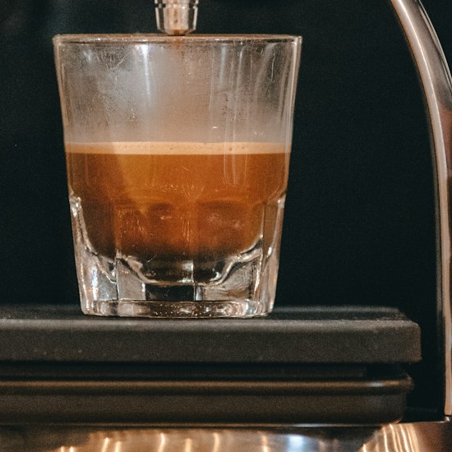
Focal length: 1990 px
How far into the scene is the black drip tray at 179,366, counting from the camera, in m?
0.576

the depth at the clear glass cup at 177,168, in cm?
59.5

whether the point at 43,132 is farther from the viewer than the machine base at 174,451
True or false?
true

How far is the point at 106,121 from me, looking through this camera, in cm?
60.3

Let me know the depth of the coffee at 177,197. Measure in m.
0.596

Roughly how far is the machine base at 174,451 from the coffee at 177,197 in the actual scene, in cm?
7.5

